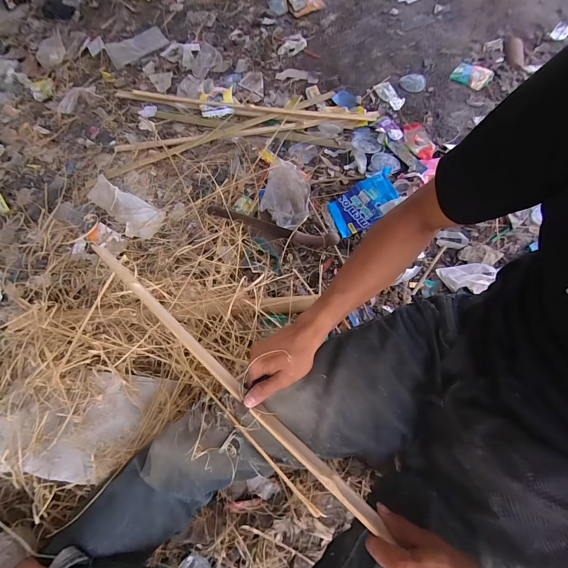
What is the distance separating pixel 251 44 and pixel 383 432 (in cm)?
139.8

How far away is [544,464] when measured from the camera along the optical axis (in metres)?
0.306

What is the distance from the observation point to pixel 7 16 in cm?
131.4

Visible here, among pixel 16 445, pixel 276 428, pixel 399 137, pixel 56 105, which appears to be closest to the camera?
pixel 276 428

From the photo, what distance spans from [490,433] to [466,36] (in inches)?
54.81

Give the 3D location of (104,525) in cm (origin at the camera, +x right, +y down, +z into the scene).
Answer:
(-28.4, 38.2, 47.1)

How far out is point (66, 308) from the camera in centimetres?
70.6

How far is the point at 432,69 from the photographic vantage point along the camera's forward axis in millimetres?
1040

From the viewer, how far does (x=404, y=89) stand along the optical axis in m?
1.022

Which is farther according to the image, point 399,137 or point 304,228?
point 399,137

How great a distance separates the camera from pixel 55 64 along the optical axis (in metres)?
1.219

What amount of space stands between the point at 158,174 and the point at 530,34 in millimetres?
1440

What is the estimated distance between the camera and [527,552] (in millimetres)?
317

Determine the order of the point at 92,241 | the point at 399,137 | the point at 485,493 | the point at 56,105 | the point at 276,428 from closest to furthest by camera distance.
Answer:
1. the point at 485,493
2. the point at 276,428
3. the point at 92,241
4. the point at 399,137
5. the point at 56,105

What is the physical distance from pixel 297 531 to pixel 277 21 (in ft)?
5.375

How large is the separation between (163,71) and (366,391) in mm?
1352

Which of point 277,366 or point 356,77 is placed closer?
point 277,366

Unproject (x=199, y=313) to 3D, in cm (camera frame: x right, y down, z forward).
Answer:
(-19.0, 6.6, 67.0)

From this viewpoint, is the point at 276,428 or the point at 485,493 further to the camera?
the point at 276,428

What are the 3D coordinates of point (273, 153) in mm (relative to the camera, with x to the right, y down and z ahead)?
(-34, -419, 958)

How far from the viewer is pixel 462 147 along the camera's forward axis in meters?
0.329

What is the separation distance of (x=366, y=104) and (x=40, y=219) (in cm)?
110.8

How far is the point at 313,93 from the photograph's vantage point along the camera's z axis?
105.6cm
